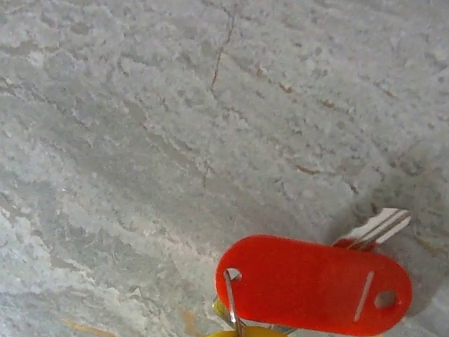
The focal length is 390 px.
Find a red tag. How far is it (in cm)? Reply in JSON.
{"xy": [316, 285], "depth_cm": 9.2}
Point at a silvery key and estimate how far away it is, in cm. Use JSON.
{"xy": [382, 225], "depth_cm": 9.7}
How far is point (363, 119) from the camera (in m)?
0.094
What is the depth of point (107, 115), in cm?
10.9
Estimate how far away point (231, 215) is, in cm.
10.5
